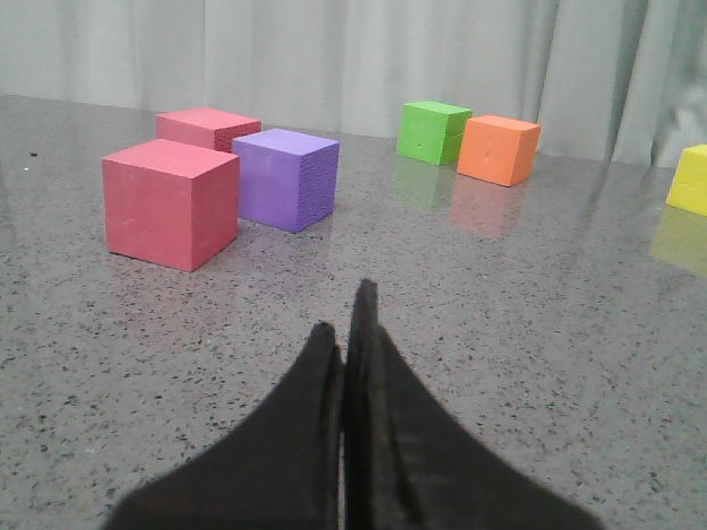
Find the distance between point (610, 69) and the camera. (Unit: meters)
Estimated at 0.697 m.

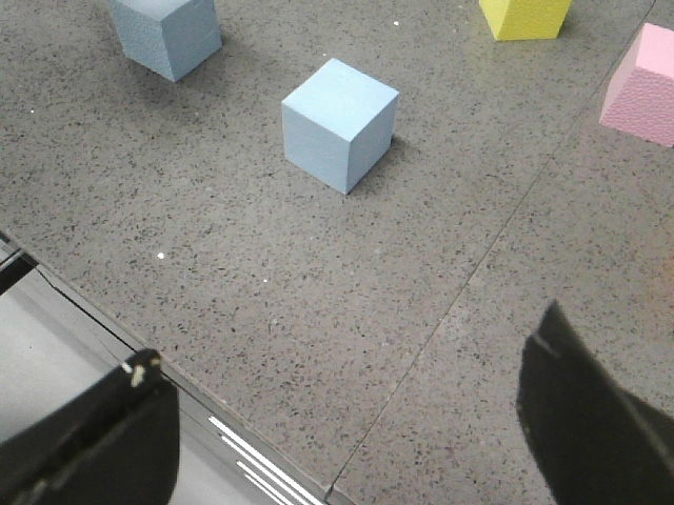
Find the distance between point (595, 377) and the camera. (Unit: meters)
Estimated at 0.093 m.

